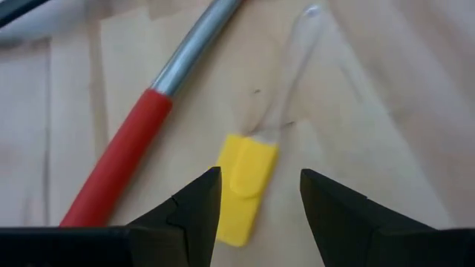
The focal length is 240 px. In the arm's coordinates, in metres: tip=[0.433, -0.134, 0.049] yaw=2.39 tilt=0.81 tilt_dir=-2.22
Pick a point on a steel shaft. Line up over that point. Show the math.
Steel shaft: at (192, 48)
Going straight down, the gripper lands at: (263, 193)
Gap right in the picture ≈ -0.044 m
Gap up in the picture ≈ 0.098 m
Picture right, in the arm's axes = (cos(yaw), sin(yaw)) = (cos(2.39), sin(2.39)) = (-0.731, 0.683)
Picture up, in the arm's axes = (-sin(yaw), cos(yaw)) = (-0.683, -0.731)
Move = gap right * picture right + gap up * picture up = -0.044 * (-0.731, 0.683) + 0.098 * (-0.683, -0.731) = (-0.035, -0.102) m
Target = tip + move = (0.433, -0.134) + (-0.035, -0.102) = (0.398, -0.236) m
Length of the move = sqrt((-0.035)^2 + (-0.102)^2) = 0.108 m
Lined up already (within 0.02 m)? 0.108 >= 0.02, so no
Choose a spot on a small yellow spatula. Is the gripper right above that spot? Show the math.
Small yellow spatula: at (245, 188)
Going straight down, the gripper lands at: (263, 193)
Gap right in the picture ≈ -0.011 m
Gap up in the picture ≈ 0.002 m
Picture right, in the arm's axes = (cos(yaw), sin(yaw)) = (cos(2.39), sin(2.39)) = (-0.731, 0.683)
Picture up, in the arm's axes = (-sin(yaw), cos(yaw)) = (-0.683, -0.731)
Move = gap right * picture right + gap up * picture up = -0.011 * (-0.731, 0.683) + 0.002 * (-0.683, -0.731) = (0.007, -0.009) m
Target = tip + move = (0.433, -0.134) + (0.007, -0.009) = (0.440, -0.143) m
Length of the move = sqrt(0.007^2 + (-0.009)^2) = 0.011 m
Lined up (within 0.02 m)? 0.011 < 0.02, so yes
